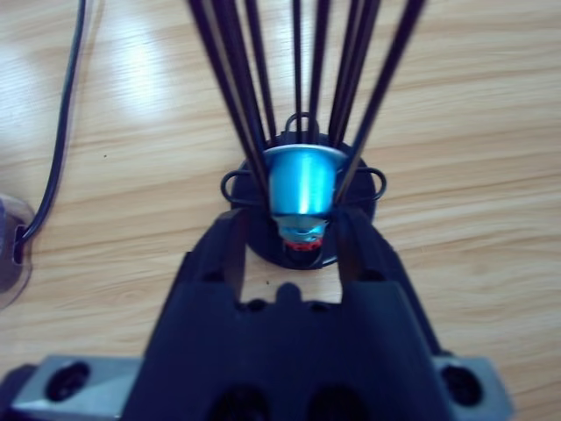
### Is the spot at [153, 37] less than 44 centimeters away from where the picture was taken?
Yes

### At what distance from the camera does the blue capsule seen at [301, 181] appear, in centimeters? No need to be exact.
~9 centimeters

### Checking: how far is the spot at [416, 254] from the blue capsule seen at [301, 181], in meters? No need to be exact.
~0.14 meters

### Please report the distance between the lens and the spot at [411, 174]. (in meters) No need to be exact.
~0.21 meters

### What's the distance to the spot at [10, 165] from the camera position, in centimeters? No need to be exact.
~22 centimeters

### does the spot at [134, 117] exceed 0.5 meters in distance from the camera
No

